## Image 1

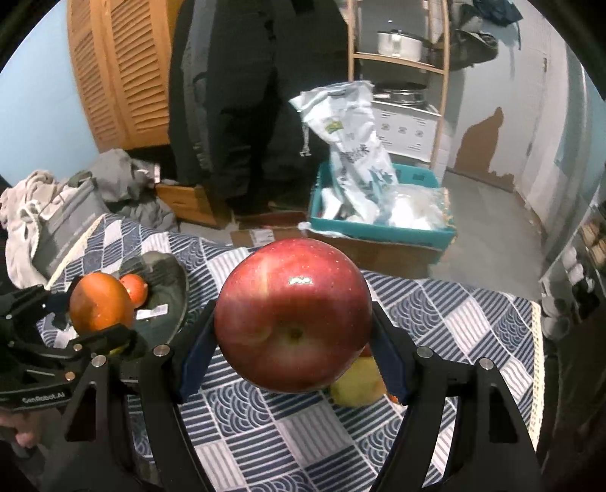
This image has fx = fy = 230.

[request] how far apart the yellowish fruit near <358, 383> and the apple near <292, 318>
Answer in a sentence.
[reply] They're about 20 cm apart.
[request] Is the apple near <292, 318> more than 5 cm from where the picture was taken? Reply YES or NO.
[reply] YES
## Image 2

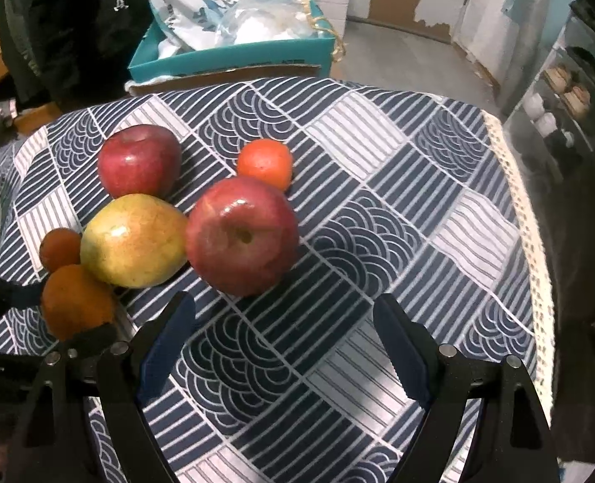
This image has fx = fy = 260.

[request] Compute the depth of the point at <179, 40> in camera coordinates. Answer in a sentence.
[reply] It's 34 cm away.
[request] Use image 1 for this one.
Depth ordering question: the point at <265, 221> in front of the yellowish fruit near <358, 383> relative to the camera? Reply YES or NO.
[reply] NO
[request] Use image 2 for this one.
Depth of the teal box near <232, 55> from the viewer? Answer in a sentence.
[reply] It's 32 cm away.
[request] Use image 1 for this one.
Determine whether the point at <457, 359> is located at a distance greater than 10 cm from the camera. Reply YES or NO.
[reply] YES
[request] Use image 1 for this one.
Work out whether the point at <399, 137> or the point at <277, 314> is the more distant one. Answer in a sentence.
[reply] The point at <399, 137> sits farther back.
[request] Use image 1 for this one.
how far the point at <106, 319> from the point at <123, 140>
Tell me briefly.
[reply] Close to 105 cm.
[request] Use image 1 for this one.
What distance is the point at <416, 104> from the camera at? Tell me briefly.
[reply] 59 cm from the camera.
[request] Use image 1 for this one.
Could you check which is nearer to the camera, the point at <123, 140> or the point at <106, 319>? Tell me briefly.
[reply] The point at <106, 319>, it seems.
